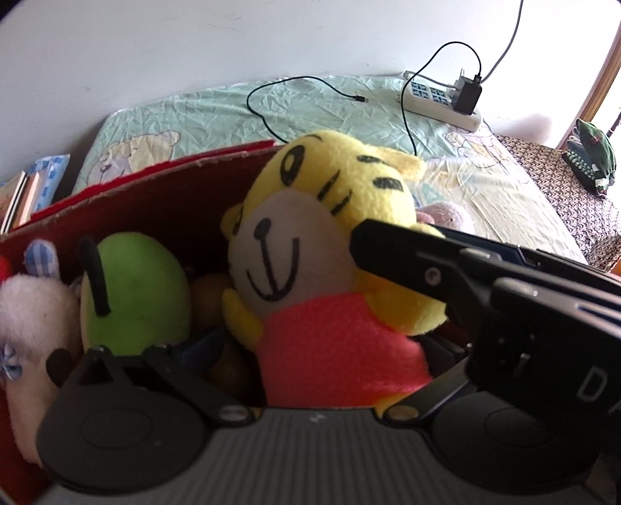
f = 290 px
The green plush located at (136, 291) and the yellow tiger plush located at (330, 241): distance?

roughly 100 mm

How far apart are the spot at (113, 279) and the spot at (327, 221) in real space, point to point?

roughly 111 mm

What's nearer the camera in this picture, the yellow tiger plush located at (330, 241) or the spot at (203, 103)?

the yellow tiger plush located at (330, 241)

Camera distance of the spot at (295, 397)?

Around 104 mm.

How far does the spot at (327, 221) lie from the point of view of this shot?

Its depth is about 110 mm.

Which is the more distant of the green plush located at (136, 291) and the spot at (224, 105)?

The spot at (224, 105) is further.

